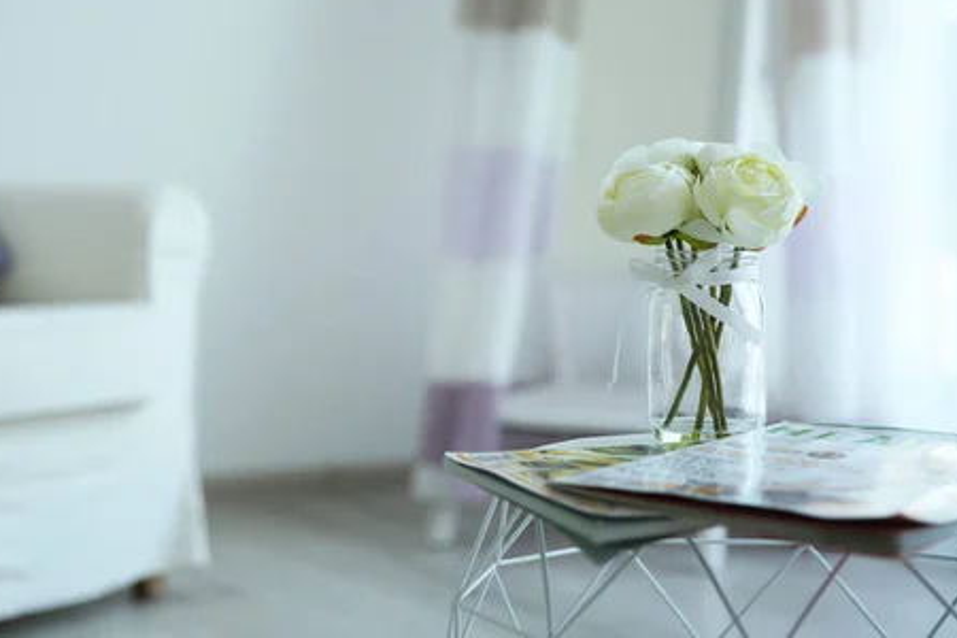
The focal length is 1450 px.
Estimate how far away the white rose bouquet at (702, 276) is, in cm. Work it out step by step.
Edge pixels: (753, 145), (660, 441)
Real size ≈ 25.6 cm
Apparent size = √((753 − 660)² + (441 − 145)²) = 310 px
Depth = focal length × real size / apparent size = 1450 × 25.6 / 310 = 119.7 cm
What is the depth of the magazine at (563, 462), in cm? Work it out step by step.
Edge pixels: (444, 457), (660, 450)
Real size ≈ 17.2 cm
Apparent size = √((660 − 444)² + (457 − 450)²) = 216 px
Depth = focal length × real size / apparent size = 1450 × 17.2 / 216 = 115.5 cm
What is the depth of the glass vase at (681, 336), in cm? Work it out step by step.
Edge pixels: (686, 246), (700, 439)
Real size ≈ 16.5 cm
Apparent size = √((700 − 686)² + (439 − 246)²) = 194 px
Depth = focal length × real size / apparent size = 1450 × 16.5 / 194 = 123.3 cm
